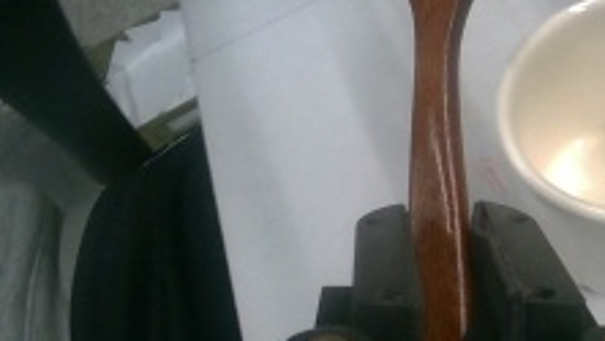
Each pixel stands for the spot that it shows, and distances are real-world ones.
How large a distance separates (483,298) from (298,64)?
20.2 cm

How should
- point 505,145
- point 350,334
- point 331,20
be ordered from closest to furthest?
point 350,334, point 505,145, point 331,20

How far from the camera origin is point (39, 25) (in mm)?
421

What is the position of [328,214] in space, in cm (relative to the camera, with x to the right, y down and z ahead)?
(1.1, 1.7, 23.0)

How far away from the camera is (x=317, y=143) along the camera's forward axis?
0.247 metres

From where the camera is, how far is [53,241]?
0.397m

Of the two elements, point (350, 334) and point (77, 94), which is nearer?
point (350, 334)

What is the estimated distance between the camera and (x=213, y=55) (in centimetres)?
29.5

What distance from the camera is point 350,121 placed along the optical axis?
24.5 cm

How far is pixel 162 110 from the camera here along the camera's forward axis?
3.791 ft

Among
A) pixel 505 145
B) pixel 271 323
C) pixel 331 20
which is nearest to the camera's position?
pixel 505 145

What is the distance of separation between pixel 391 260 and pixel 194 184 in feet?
0.990

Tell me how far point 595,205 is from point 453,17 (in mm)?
55

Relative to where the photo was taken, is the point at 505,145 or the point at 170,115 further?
the point at 170,115

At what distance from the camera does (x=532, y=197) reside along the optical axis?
0.437 feet

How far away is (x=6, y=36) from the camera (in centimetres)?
41.5

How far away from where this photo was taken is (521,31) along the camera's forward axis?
230 millimetres

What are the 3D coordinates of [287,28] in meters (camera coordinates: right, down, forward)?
(-0.006, -0.065, 0.283)

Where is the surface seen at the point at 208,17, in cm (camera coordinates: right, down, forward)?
(-4.5, -7.4, 30.8)

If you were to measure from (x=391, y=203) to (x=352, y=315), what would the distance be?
0.487ft

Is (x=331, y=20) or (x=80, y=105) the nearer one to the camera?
(x=331, y=20)

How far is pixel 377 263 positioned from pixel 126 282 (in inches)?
11.49
